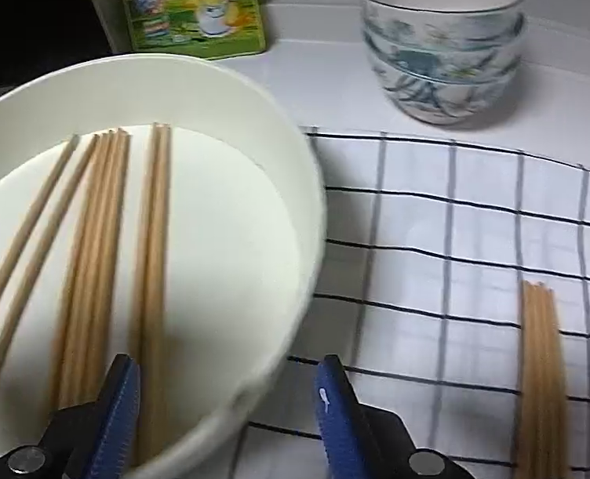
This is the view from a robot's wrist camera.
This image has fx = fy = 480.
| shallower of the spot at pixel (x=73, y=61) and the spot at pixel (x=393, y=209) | The spot at pixel (x=393, y=209). |
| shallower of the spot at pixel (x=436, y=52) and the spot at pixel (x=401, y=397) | The spot at pixel (x=401, y=397). |
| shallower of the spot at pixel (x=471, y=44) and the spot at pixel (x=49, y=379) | The spot at pixel (x=49, y=379). |
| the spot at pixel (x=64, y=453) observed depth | 7 centimeters. |
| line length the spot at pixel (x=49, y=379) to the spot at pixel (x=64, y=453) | 17 centimeters. |
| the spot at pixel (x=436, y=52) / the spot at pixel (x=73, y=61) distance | 33 centimeters. |
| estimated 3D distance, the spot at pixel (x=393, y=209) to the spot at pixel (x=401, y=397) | 12 centimeters. |
